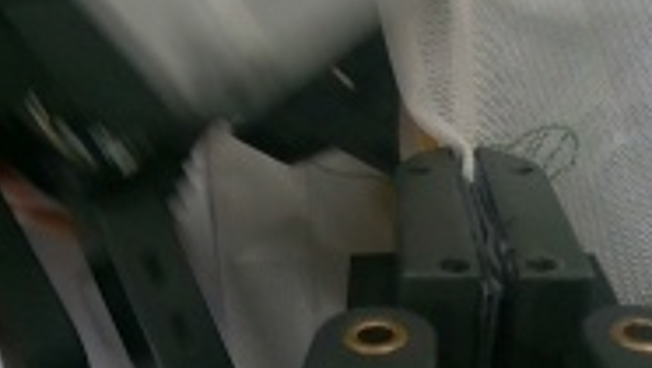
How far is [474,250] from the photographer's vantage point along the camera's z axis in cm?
8.0

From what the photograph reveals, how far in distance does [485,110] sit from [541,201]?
0.060m

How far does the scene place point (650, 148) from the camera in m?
0.142

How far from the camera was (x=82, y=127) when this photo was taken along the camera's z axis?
0.107 meters

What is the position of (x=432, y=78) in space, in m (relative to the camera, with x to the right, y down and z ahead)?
(0.020, -0.020, 0.141)

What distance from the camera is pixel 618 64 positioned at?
0.155m

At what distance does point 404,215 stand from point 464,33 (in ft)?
0.229

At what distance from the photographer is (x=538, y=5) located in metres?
0.162

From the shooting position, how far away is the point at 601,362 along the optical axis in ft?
0.206

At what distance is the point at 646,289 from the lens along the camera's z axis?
13.2 centimetres

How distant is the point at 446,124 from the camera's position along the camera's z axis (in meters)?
0.135

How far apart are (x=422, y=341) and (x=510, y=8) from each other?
11.2 cm

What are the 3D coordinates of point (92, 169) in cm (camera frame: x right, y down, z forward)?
(-3.3, -0.2, 11.1)

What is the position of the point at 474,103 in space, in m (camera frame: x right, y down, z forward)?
(0.029, -0.015, 0.143)

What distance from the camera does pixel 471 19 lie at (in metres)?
0.152
